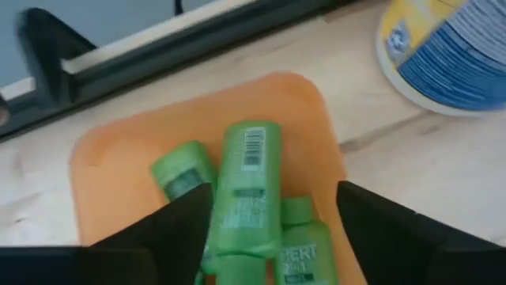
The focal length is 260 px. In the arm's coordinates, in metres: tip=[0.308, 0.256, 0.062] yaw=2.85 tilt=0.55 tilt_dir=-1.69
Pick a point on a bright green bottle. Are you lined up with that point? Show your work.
Bright green bottle: at (182, 170)
Going straight down, the gripper lands at: (280, 192)
Gap right in the image ≈ -0.058 m
Gap up in the image ≈ 0.012 m
Image right, in the arm's axes = (cos(yaw), sin(yaw)) = (cos(2.85), sin(2.85)) = (-0.958, 0.287)
Image up, in the arm's axes = (-sin(yaw), cos(yaw)) = (-0.287, -0.958)
Move = gap right × image right + gap up × image up = -0.058 × (-0.958, 0.287) + 0.012 × (-0.287, -0.958) = (0.052, -0.028) m
Goal = tip + move = (0.308, 0.256) + (0.052, -0.028) = (0.360, 0.228) m
Distance to move = √(0.052² + (-0.028)²) = 0.059 m
Lined up (within 0.02 m)? 0.059 ≥ 0.02, so no
